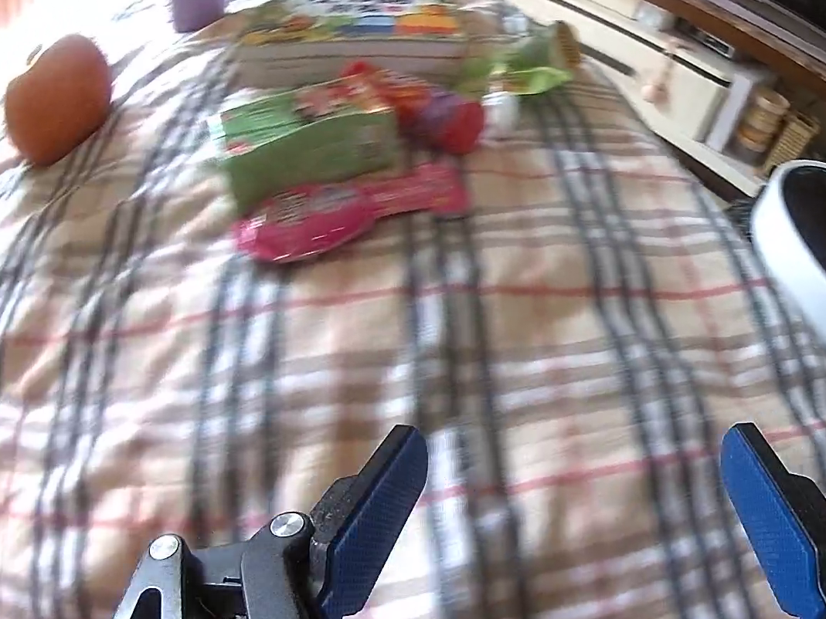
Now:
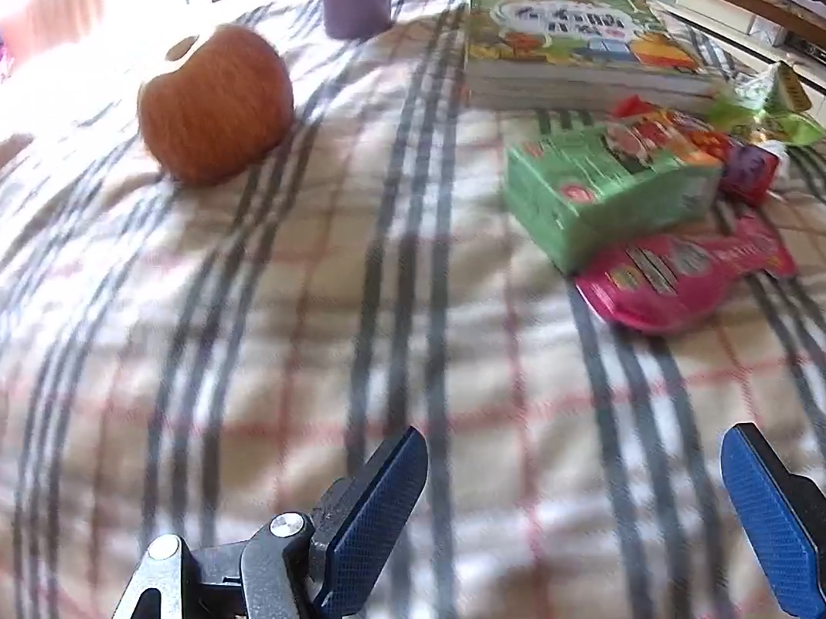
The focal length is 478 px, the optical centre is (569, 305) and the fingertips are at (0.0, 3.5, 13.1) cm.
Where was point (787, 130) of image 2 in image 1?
[523, 81]
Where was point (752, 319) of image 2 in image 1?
[386, 252]
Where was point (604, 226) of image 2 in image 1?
[267, 175]
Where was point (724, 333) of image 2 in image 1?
[351, 264]
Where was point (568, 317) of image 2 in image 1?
[225, 252]
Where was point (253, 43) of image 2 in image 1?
[82, 48]
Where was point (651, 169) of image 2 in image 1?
[317, 121]
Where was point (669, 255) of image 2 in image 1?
[313, 196]
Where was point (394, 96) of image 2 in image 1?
[186, 83]
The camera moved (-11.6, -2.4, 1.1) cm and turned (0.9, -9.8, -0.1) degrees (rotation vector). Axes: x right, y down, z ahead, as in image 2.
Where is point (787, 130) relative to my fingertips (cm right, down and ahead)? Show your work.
Match in image 1: (523, 81)
Lens distortion: too large to triangulate
Depth by eye ~ 25.8 cm
Right of the camera ~ 13.4 cm
Down from the camera ~ -10.8 cm
From the fingertips = (right, down, depth) - fingertips = (13.4, -10.8, 25.8) - (0.0, 3.5, 13.1) = (13.4, -14.3, 12.7) cm
Would the fingertips close on that exact spot? no
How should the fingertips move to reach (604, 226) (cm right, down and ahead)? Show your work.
Match in image 1: (267, 175)
Lens distortion: too large to triangulate
Depth by eye ~ 17.9 cm
Right of the camera = (x - centre x) * depth / focal length = (604 - 569) * 17.9 / 478 = 1.3 cm
Down from the camera = (y - centre y) * depth / focal length = (226 - 305) * 17.9 / 478 = -3.0 cm
From the fingertips = (right, down, depth) - fingertips = (1.3, -3.0, 17.9) - (0.0, 3.5, 13.1) = (1.3, -6.5, 4.8) cm
Would the fingertips close on that exact spot? no
